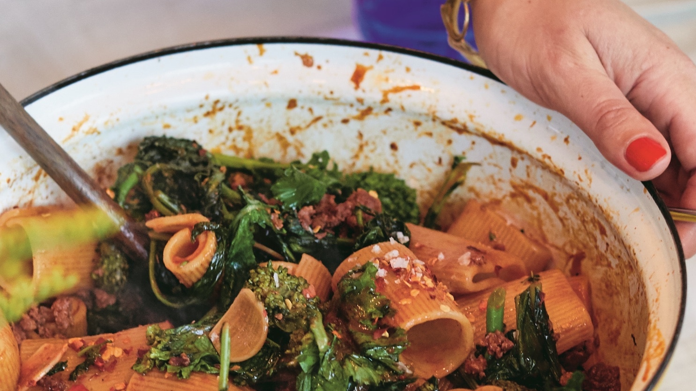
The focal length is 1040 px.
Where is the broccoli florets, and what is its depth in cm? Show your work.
Location: (281, 297)
Endpoints: (257, 268), (309, 328)
Apparent size = sqrt((309 - 257)**2 + (328 - 268)**2) = 79 px
Real size ~ 2.7 cm
Distance from the camera = focal length * real size / apparent size = 1040 * 2.7 / 79 = 35.5 cm
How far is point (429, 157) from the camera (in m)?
0.429
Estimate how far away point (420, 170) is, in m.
0.435
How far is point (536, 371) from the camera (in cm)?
36.0
